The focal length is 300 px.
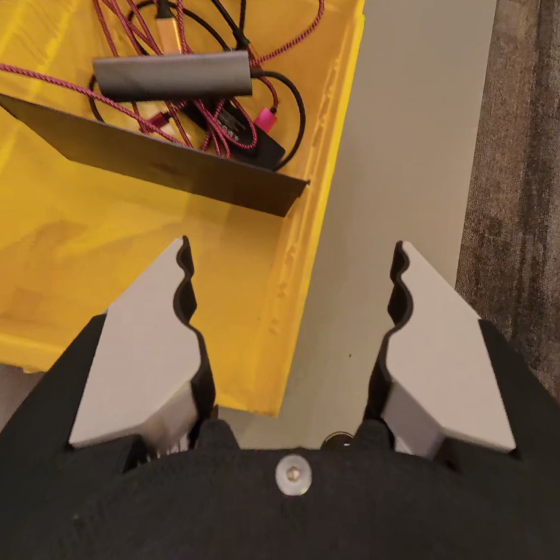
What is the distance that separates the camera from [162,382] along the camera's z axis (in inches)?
2.78

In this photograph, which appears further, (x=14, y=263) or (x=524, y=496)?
(x=14, y=263)

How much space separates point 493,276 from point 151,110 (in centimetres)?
117.1

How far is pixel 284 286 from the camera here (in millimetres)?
192

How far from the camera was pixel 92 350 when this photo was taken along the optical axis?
0.258 ft

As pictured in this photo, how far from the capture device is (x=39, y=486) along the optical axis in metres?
0.06

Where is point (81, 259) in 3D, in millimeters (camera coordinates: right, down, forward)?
(-156, -18, 245)

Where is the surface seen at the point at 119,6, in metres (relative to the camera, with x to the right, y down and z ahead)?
(-0.128, -0.220, 0.238)

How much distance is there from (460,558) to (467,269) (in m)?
1.17

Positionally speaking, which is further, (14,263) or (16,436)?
(14,263)

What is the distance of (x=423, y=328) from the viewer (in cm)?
8.2

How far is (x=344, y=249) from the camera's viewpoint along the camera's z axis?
0.27m

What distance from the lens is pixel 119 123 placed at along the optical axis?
10.22 inches

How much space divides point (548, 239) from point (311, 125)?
1.27 m

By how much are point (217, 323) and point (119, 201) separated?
12.9cm

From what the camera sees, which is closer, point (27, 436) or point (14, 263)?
point (27, 436)

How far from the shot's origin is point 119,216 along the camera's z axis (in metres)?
0.25

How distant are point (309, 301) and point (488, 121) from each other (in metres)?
1.32

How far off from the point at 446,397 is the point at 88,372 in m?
0.08

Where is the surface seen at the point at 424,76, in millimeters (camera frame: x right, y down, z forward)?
(152, -216, 301)

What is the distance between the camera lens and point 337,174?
0.28 meters
